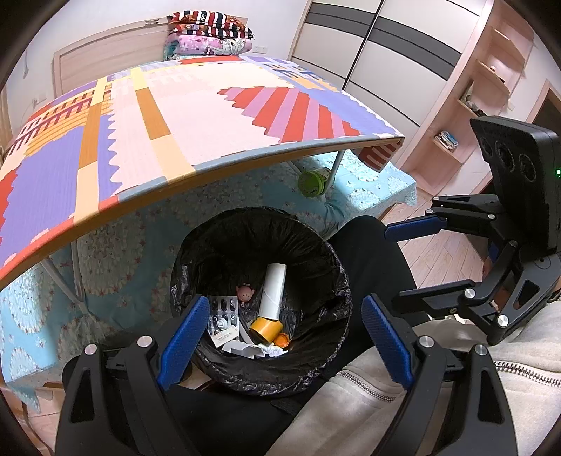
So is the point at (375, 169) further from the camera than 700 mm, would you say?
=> No.
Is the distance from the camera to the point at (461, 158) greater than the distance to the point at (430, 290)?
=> Yes.
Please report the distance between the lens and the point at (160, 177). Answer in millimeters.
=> 152 mm.
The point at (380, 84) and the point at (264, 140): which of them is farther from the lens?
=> The point at (380, 84).
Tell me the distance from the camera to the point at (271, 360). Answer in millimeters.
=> 316 mm.
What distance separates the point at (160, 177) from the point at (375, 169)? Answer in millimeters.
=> 529 mm.
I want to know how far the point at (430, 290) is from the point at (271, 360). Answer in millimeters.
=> 292 mm.
